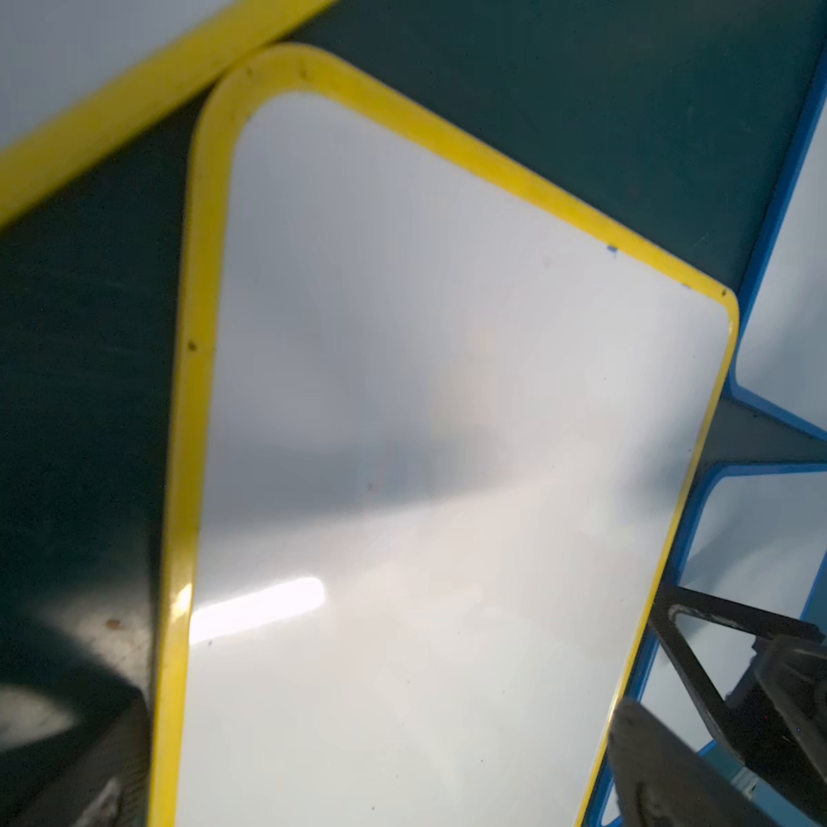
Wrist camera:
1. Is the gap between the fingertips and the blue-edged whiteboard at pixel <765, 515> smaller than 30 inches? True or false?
true
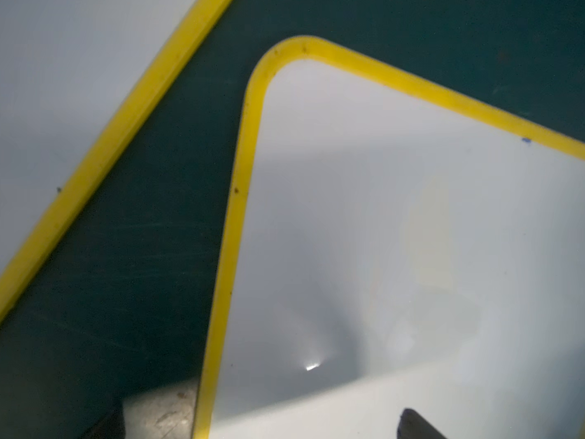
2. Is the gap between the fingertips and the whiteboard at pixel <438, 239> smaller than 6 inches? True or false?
true
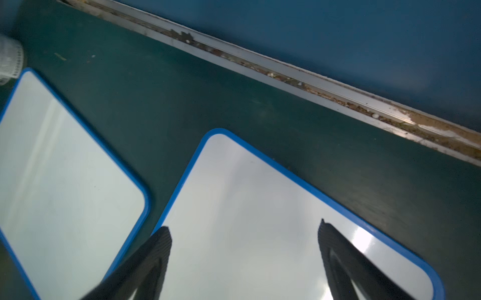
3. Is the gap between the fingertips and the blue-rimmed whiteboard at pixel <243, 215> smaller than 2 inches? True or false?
false
